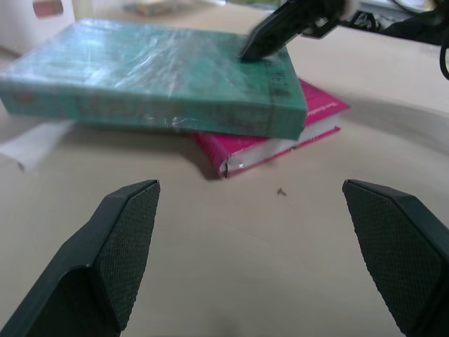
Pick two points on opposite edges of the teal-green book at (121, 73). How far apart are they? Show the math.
Physical size ≈ 23.9 cm
Endpoints: (13, 63), (301, 90)
Size in pixels = √((301 - 13)² + (90 - 63)²) = 289 px
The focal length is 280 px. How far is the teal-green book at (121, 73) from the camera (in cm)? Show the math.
Depth = focal length × physical size / size in pixels = 280 × 23.9 / 289 = 23.2 cm
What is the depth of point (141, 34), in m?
0.30
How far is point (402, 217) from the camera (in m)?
0.07
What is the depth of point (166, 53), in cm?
26.5
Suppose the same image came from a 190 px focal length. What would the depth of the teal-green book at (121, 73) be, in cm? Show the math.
Depth = focal length × physical size / size in pixels = 190 × 23.9 / 289 = 15.7 cm
